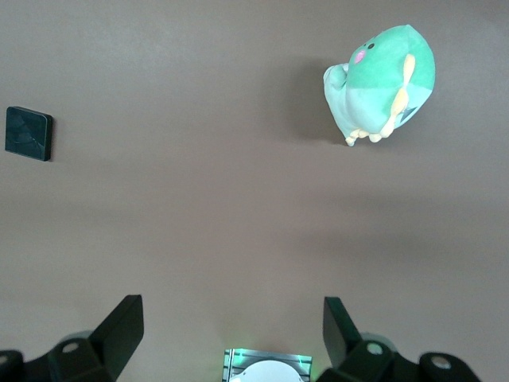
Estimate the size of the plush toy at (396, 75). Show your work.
True size ≈ 16.8 cm
Edge pixels: (334, 119), (431, 52)
Apparent size = √((431 − 334)² + (119 − 52)²) = 118 px
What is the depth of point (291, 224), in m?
0.593
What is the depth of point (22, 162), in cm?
57.8
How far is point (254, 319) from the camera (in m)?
0.650
